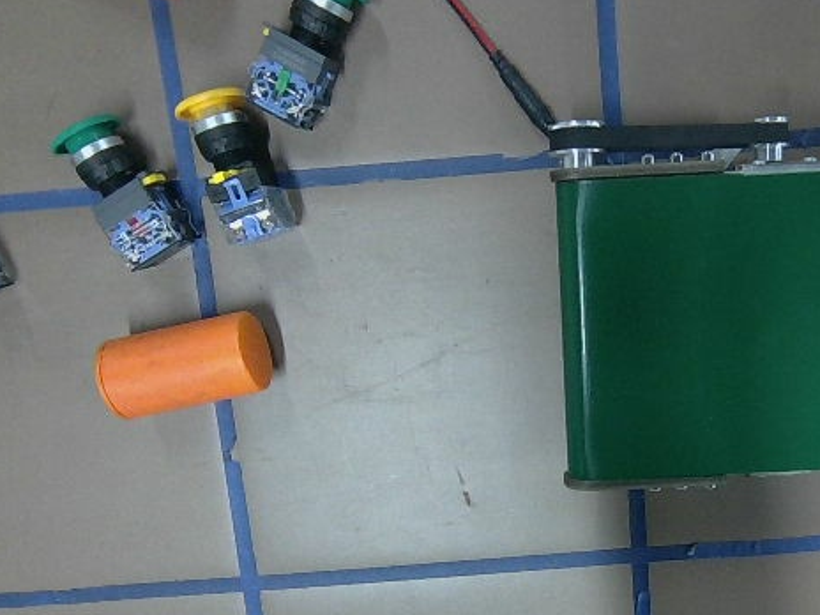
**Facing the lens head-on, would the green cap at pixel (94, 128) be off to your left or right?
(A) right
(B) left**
A

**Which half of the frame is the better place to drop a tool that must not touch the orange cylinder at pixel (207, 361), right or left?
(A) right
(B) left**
A

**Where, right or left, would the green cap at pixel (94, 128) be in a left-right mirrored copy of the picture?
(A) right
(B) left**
A

